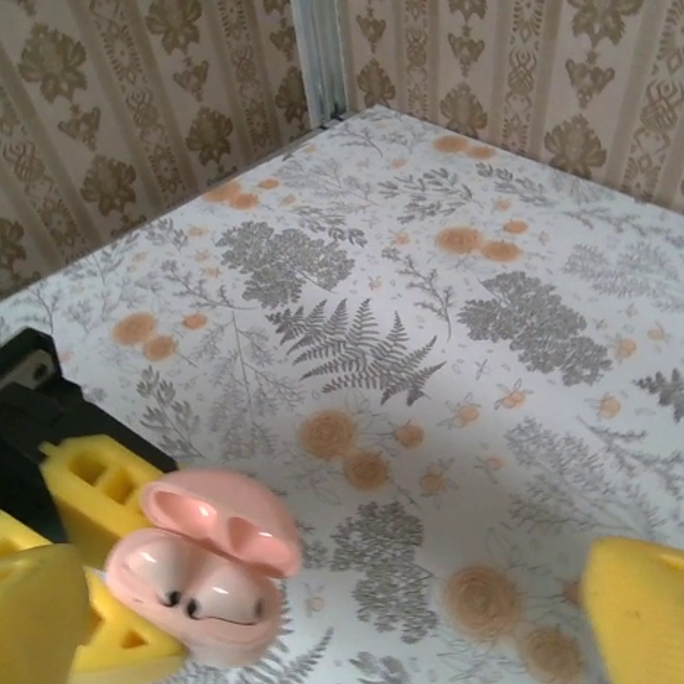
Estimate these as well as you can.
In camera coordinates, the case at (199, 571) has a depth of 0.149m.
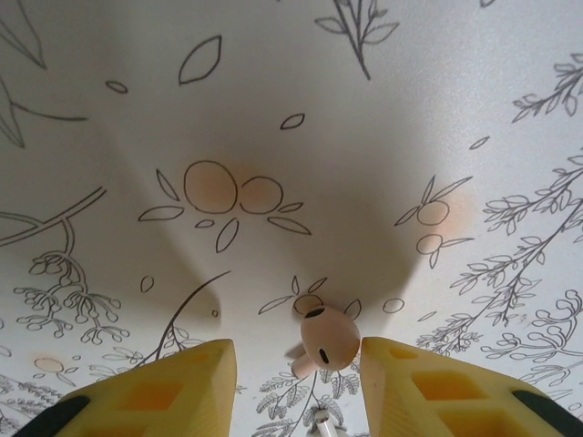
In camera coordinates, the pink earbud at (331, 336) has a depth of 0.089m.
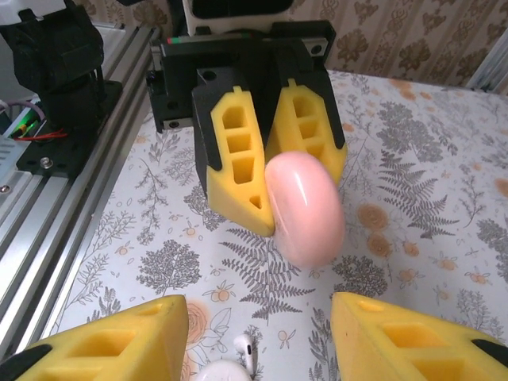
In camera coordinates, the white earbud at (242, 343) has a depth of 0.271m.
